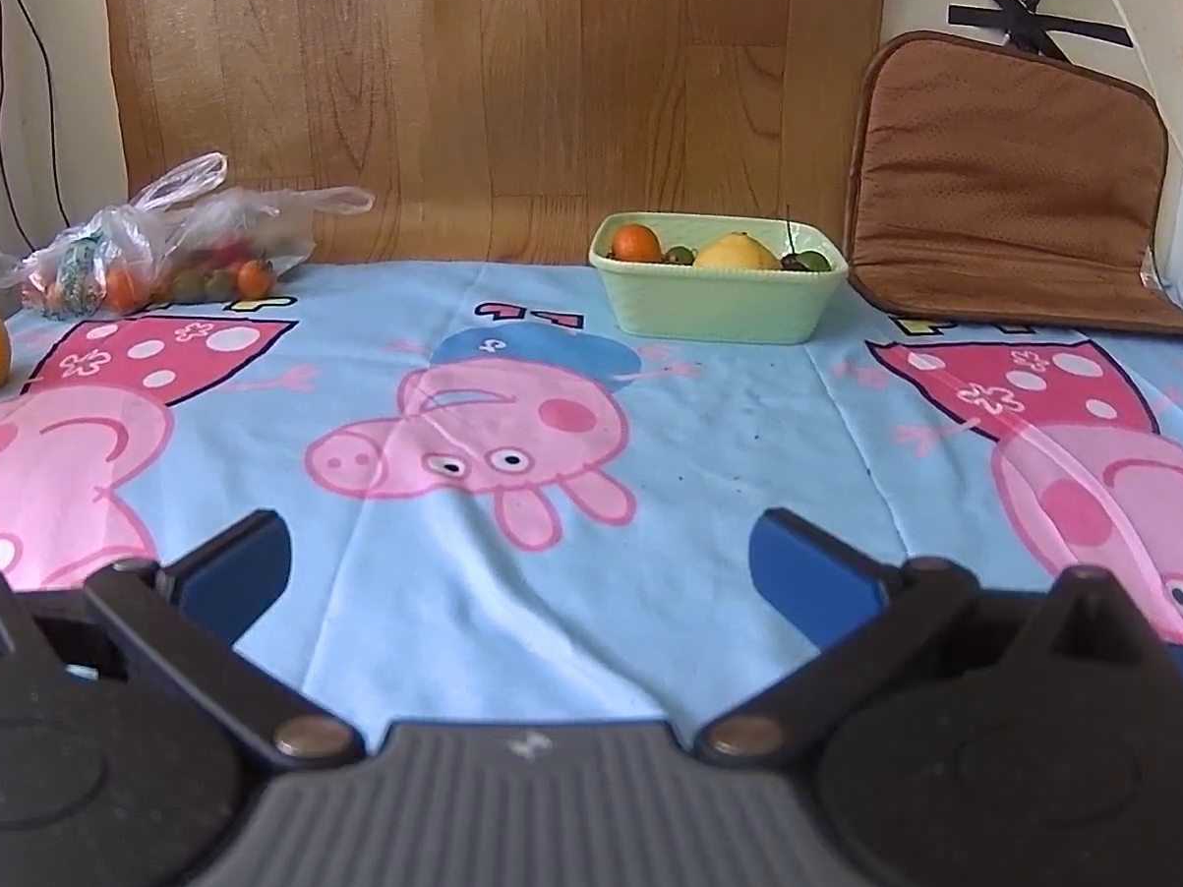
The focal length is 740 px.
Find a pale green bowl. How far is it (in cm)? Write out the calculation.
Location: (719, 310)
Opposite edges: (598, 271), (839, 286)
Apparent size = sqrt((839 - 598)^2 + (286 - 271)^2) = 241 px
Real size: about 15.7 cm
Distance from the camera = focal length * real size / apparent size = 740 * 15.7 / 241 = 48.2 cm
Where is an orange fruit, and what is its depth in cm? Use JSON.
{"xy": [635, 241], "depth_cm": 50.8}
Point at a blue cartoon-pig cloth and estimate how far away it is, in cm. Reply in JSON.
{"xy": [512, 457], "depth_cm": 35.3}
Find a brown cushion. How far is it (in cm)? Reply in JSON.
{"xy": [1004, 192], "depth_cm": 58.3}
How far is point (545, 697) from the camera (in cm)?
22.4
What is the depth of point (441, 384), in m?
0.426
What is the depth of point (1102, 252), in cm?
58.1
